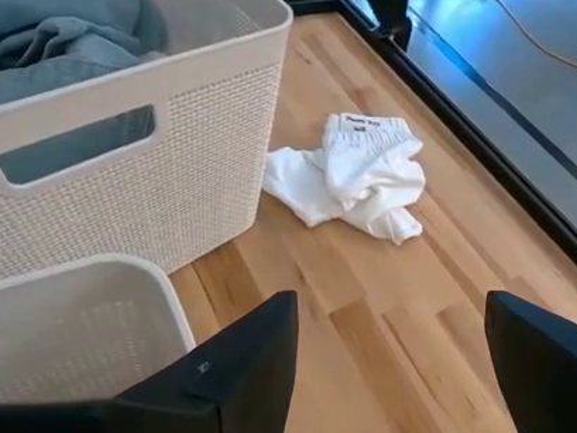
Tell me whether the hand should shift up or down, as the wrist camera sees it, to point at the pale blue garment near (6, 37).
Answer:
Up.
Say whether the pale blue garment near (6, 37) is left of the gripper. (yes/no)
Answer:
Yes.
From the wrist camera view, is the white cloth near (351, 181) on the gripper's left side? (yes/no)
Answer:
Yes.
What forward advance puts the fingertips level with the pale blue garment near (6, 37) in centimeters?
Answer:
29.4cm.
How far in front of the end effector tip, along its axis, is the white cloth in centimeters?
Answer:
36.3cm.
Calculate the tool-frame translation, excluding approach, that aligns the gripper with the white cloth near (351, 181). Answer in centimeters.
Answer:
Left 1.8cm; down 6.3cm.
